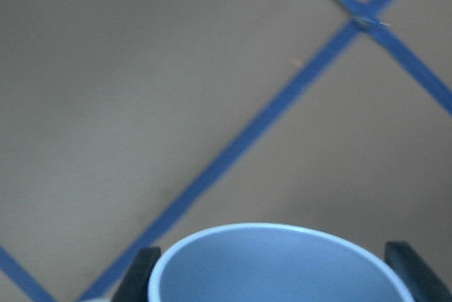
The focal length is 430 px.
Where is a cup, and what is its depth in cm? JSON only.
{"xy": [238, 273], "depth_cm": 17.1}
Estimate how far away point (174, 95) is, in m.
0.242
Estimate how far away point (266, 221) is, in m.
0.245
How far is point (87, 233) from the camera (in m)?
0.243
